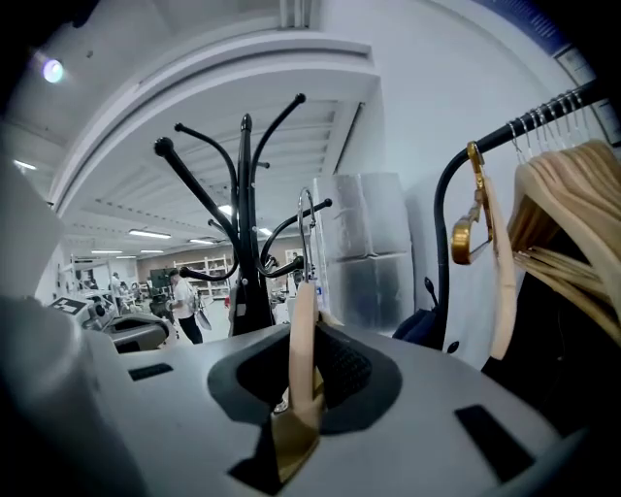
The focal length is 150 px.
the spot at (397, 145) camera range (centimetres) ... 60.0
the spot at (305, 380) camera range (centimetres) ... 7.1
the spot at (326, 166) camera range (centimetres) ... 186.9
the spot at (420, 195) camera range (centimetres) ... 53.2
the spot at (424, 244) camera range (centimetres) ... 54.7
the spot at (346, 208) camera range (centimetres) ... 52.2
